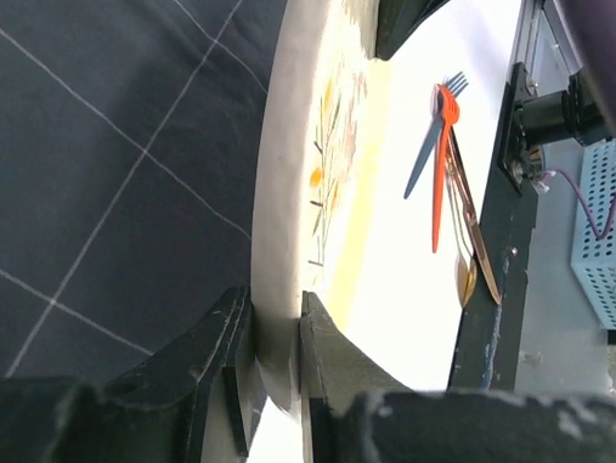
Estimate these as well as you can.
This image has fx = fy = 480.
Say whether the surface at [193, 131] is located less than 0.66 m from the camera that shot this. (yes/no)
Yes
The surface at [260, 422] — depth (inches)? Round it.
~11 in
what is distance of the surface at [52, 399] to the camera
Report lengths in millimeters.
~32 mm
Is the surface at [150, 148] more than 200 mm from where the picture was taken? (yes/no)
Yes
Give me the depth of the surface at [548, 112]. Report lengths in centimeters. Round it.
~60 cm
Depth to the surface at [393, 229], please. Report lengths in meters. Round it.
~0.40 m
